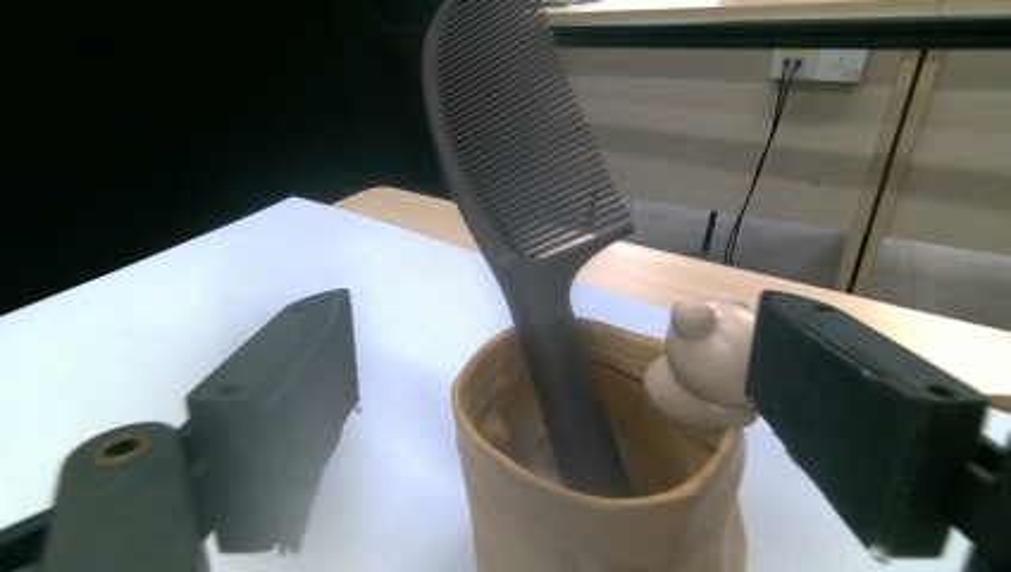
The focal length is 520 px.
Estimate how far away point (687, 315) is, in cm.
12.0
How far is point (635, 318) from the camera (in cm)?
29.0
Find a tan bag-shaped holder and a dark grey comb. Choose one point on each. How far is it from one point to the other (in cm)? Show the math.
Tan bag-shaped holder: pixel (549, 530), depth ≈ 12.0 cm
Dark grey comb: pixel (542, 208), depth ≈ 15.9 cm
Offset across the image ≈ 8.0 cm
Depth offset = 15.9 - 12.0 = 3.9 cm
Straight-line distance = sqrt(offset across the image^2 + depth offset^2) = sqrt(8.0^2 + 3.9^2) = 8.9 cm
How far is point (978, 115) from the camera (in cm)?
100.4
